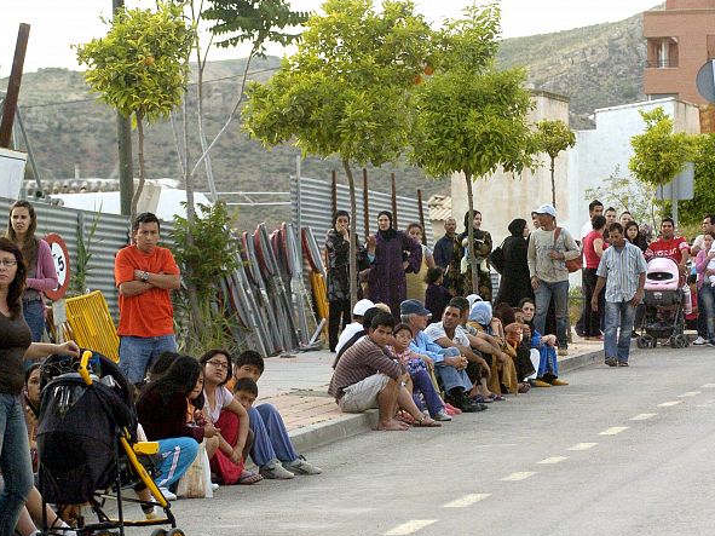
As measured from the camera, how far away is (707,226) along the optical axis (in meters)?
28.9

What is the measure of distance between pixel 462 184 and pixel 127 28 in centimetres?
3375

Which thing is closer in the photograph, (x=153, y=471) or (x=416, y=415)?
(x=153, y=471)

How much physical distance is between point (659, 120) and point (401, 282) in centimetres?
2062

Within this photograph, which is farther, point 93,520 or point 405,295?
point 405,295

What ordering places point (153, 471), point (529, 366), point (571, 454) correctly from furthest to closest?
point (529, 366) → point (571, 454) → point (153, 471)

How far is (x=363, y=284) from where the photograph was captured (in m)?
24.8

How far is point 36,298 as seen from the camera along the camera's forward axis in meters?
14.7

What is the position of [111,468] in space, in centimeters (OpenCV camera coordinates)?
(-127, 104, 932)

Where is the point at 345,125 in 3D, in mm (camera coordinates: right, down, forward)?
(-136, -1603, 20250)

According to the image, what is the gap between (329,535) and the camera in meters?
10.2

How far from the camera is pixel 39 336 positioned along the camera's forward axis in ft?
49.4

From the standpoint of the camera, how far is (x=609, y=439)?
14.9m

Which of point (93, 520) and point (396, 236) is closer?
point (93, 520)

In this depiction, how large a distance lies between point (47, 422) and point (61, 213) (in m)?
12.4

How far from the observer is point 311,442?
15260 mm

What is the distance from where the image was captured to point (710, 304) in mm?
28253

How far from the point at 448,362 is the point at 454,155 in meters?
6.83

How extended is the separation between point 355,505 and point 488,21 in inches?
537

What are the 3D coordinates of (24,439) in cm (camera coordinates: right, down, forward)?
(-173, 89, 936)

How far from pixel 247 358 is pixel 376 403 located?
11.6ft

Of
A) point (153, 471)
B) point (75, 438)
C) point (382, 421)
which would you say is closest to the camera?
point (75, 438)

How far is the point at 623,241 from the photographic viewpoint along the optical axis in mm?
24561
